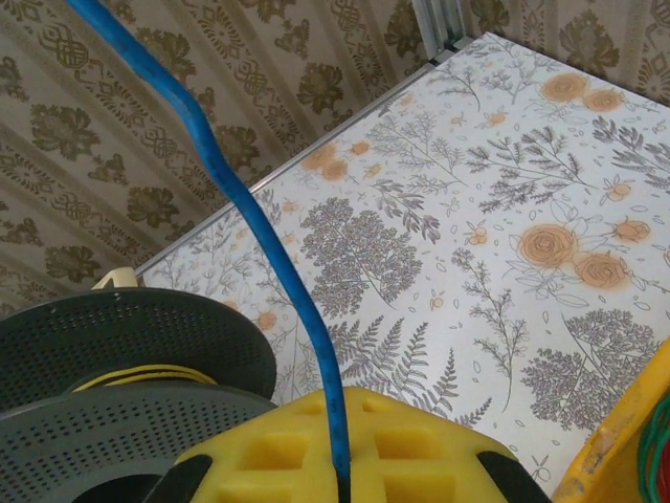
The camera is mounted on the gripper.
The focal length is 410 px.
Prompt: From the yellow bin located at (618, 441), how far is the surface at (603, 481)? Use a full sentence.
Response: Taking depth into account, the yellow bin located at (618, 441) and the surface at (603, 481) are 26 millimetres apart.

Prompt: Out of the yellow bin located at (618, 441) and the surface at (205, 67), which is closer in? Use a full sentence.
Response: Between the yellow bin located at (618, 441) and the surface at (205, 67), the one that comes first in depth is the yellow bin located at (618, 441).

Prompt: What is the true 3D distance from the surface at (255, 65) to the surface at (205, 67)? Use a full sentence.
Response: The straight-line distance between the surface at (255, 65) and the surface at (205, 67) is 60 millimetres.

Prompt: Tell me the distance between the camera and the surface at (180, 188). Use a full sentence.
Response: The camera sees the surface at (180, 188) at a depth of 564 millimetres.

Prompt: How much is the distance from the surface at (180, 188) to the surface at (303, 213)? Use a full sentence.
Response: The straight-line distance between the surface at (180, 188) and the surface at (303, 213) is 217 millimetres.

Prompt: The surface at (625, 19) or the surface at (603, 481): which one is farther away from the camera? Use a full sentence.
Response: Seen from the camera, of the surface at (625, 19) and the surface at (603, 481) the further one is the surface at (625, 19).

